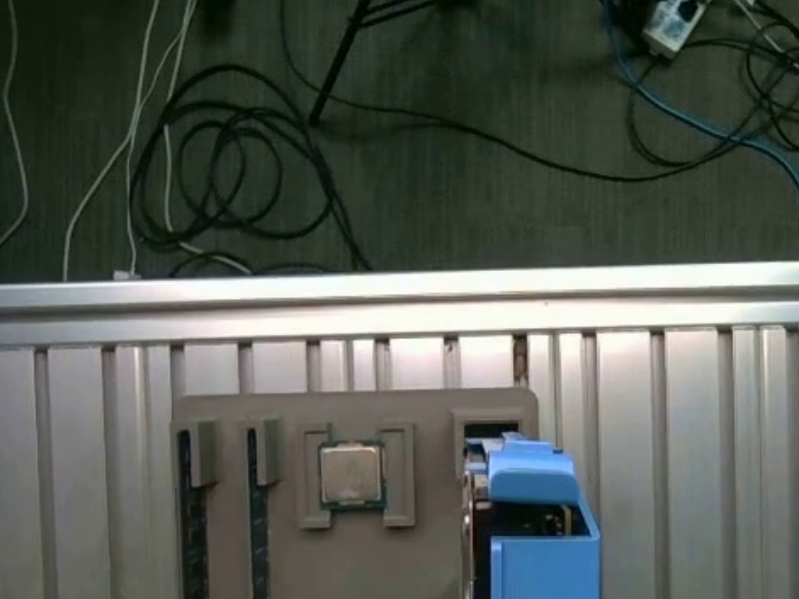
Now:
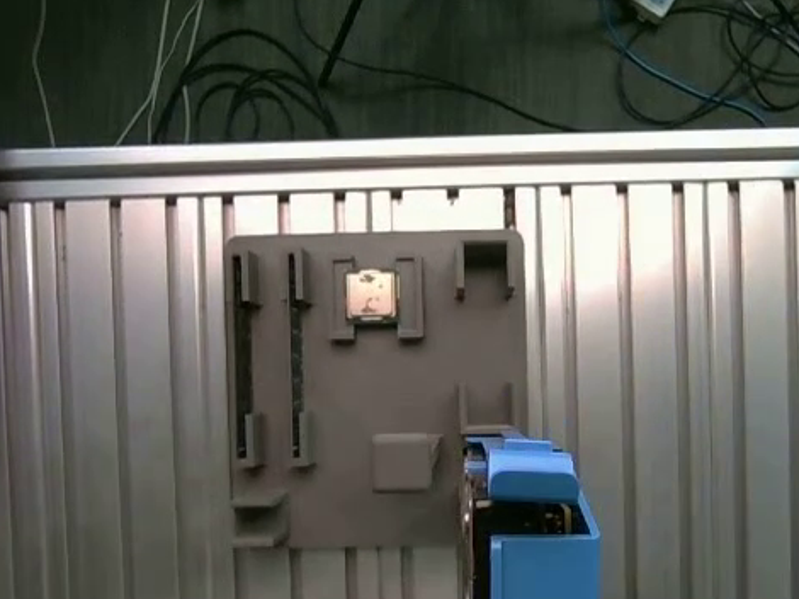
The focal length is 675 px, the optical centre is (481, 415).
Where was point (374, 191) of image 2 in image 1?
[355, 339]
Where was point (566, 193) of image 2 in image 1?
[589, 336]
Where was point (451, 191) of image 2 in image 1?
[449, 338]
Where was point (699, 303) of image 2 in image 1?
[750, 473]
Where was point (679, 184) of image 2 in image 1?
[724, 328]
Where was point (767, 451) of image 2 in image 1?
out of view
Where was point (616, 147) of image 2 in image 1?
[646, 283]
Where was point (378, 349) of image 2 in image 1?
[360, 538]
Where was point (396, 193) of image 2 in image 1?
[383, 339]
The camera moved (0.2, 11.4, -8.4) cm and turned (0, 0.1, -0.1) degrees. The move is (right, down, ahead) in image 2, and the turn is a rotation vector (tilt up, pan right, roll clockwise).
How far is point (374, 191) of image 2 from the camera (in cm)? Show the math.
Match in image 1: (355, 339)
Lens distortion: small
Without the rotation = (355, 339) rotated by (0, -0.1, 0.1) degrees = (354, 339)
Disparity in y = 339 − 191 = 148 px
Pixels from centre = 339 − 415 = -76 px
Depth = (focal length × move down − pixels from centre × move ahead) / disparity = (675 × 11.4 − (-76) × (-8.4)) / 148 = (7695 − 638.4) / 148 = 7056.6 / 148 = 47.7 cm
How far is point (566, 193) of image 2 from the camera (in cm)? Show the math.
Match in image 1: (589, 336)
Lens distortion: small
Without the rotation = (589, 336) rotated by (0, -0.1, 0.1) degrees = (588, 336)
Disparity in y = 336 − 193 = 143 px
Pixels from centre = 336 − 415 = -79 px
Depth = (focal length × move down − pixels from centre × move ahead) / disparity = (675 × 11.4 − (-79) × (-8.4)) / 143 = (7695 − 663.6) / 143 = 7031.4 / 143 = 49.2 cm
